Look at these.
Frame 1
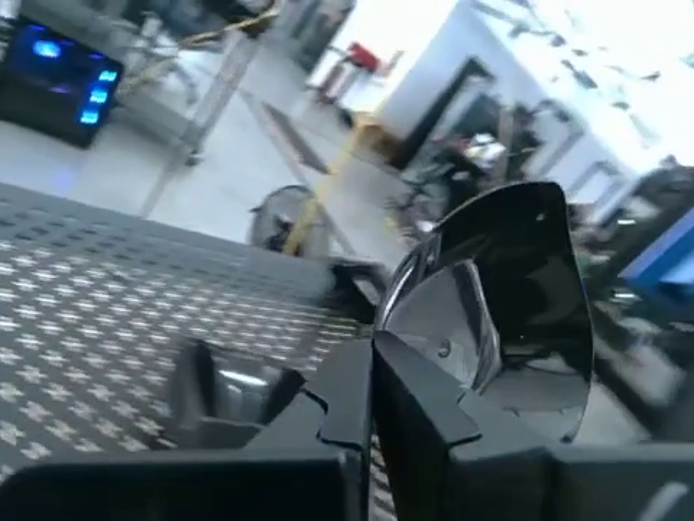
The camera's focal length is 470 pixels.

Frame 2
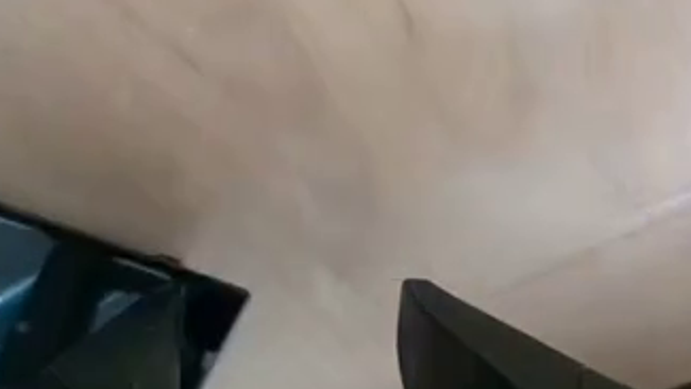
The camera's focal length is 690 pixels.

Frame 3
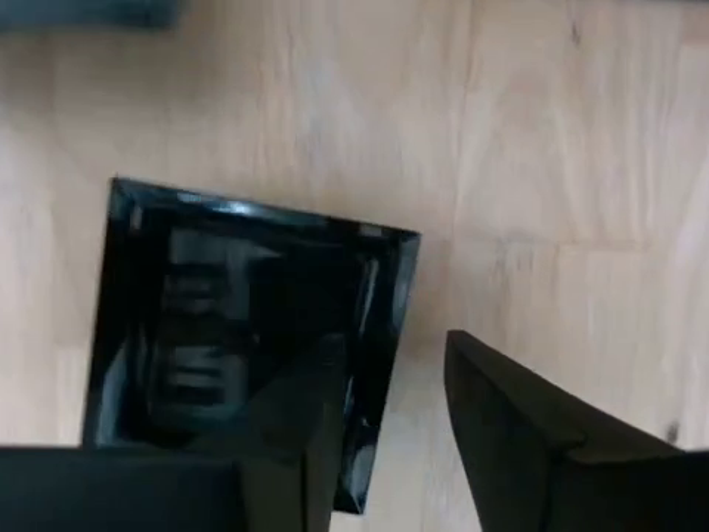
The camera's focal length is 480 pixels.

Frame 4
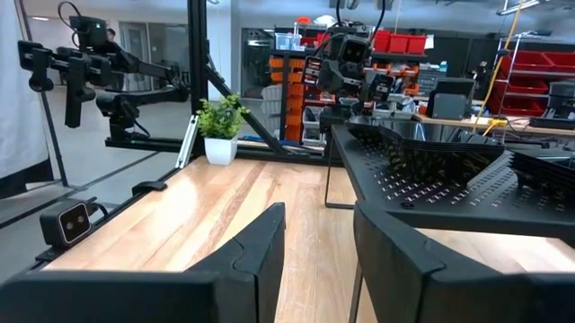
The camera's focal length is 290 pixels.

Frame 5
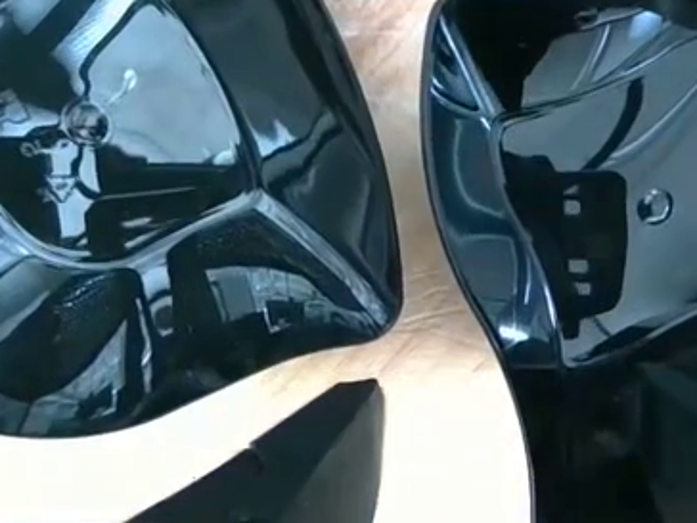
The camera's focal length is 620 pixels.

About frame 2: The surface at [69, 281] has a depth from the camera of 11.3cm.
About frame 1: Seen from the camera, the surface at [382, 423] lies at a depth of 9.0cm.
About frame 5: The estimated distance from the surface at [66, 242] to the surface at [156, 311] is 1.9cm.
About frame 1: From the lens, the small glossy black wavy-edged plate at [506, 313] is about 14.1cm away.
